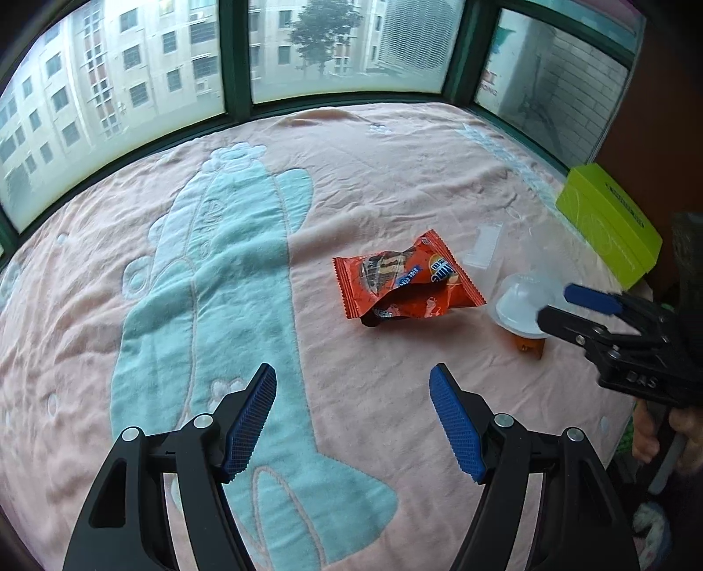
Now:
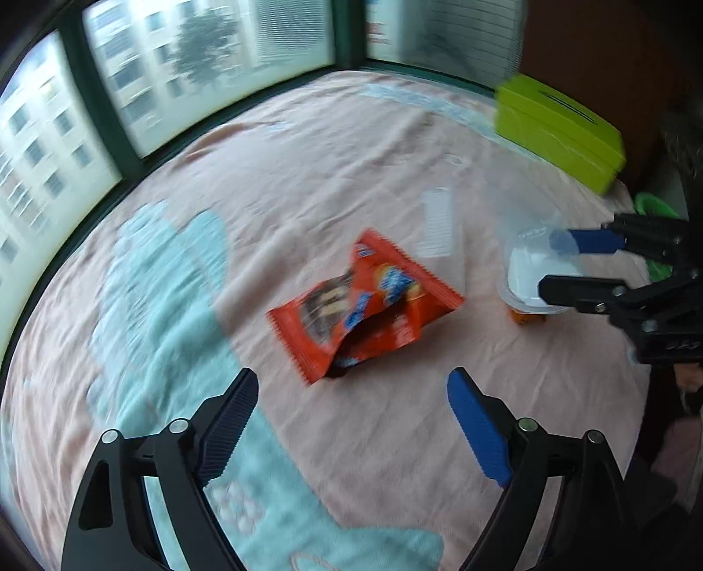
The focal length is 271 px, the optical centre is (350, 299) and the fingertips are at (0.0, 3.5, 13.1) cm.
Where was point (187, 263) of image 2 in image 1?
[271, 200]
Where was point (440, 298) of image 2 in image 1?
[469, 294]
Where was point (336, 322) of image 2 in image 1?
[388, 279]
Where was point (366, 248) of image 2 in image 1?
[427, 240]
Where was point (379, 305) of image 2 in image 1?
[425, 278]
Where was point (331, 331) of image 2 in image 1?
[382, 285]
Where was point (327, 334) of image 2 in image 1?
[376, 287]
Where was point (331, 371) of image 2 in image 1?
[368, 316]
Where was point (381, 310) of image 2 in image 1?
[426, 282]
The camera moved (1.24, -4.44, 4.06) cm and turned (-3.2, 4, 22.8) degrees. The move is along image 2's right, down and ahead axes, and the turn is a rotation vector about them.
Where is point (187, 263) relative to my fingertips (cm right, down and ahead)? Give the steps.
Same point in image 1: (271, 200)
Lens distortion: noticeable, but triangulation still works here
Corrected for the turn = (271, 200) rotated by (3.2, -4, -22.8) degrees = (212, 224)
Disparity in y = 224 - 263 = -39 px
Pixels from centre = 224 - 299 = -75 px
Depth = (focal length * move down - pixels from centre * move ahead) / disparity = (271 * (-4.44) - (-75) * 4.06) / (-39) = (-1203.24 - (-304.5)) / (-39) = -898.74 / (-39) = 23.0 cm
Right of the camera: about -16.1 cm
Down from the camera: about -3.5 cm
Offset = (right, down, depth) - fingertips = (-16.1, -3.5, 23.0) - (0.0, 3.5, 13.1) = (-16.1, -7.0, 9.9) cm
Would the fingertips close on that exact spot? no
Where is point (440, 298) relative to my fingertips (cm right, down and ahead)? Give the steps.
Same point in image 1: (469, 294)
Lens distortion: small
Corrected for the turn = (469, 294) rotated by (3.2, -4, -22.8) degrees = (434, 238)
Disparity in y = 238 - 298 = -60 px
Pixels from centre = 238 - 299 = -61 px
Depth = (focal length * move down - pixels from centre * move ahead) / disparity = (271 * (-4.44) - (-61) * 4.06) / (-60) = (-1203.24 - (-247.66)) / (-60) = -955.58 / (-60) = 15.9 cm
Right of the camera: about 5.5 cm
Down from the camera: about -0.1 cm
Offset = (right, down, depth) - fingertips = (5.5, -0.1, 15.9) - (0.0, 3.5, 13.1) = (5.5, -3.6, 2.8) cm
Would the fingertips close on that exact spot? no
